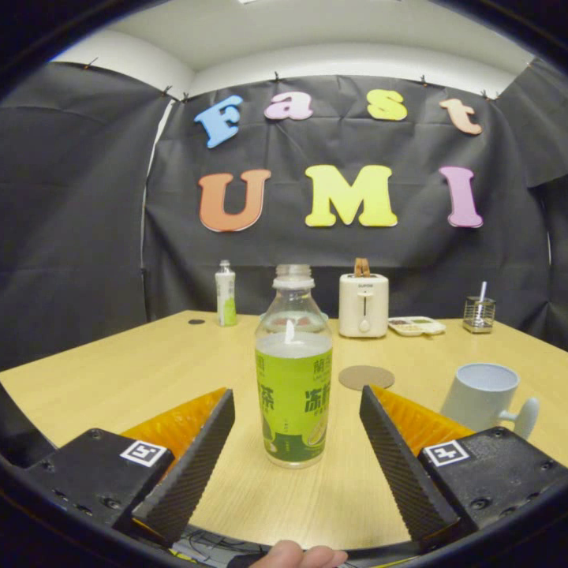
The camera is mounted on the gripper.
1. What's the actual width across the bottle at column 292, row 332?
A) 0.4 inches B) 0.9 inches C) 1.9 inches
C)
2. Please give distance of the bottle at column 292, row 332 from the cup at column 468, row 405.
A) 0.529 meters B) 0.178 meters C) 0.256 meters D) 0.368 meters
B)
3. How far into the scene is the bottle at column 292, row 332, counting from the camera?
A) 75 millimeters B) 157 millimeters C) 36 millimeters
B)
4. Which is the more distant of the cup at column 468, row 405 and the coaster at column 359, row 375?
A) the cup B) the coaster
B)
